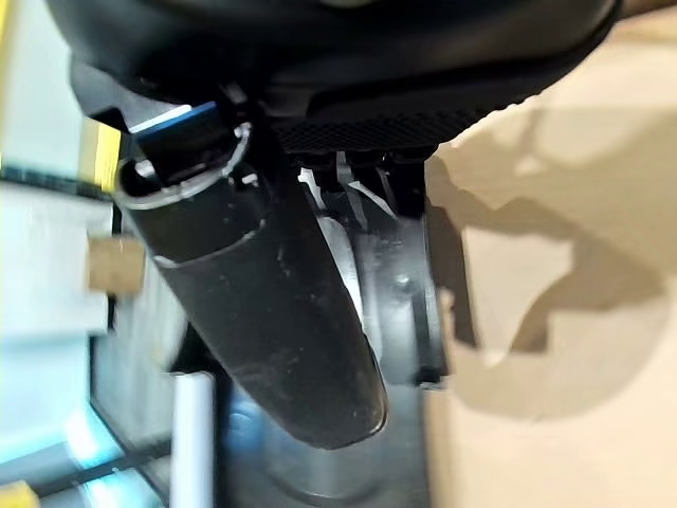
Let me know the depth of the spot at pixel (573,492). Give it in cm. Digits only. 12
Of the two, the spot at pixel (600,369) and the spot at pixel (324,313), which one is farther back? spot at pixel (600,369)
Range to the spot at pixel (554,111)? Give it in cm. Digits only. 14
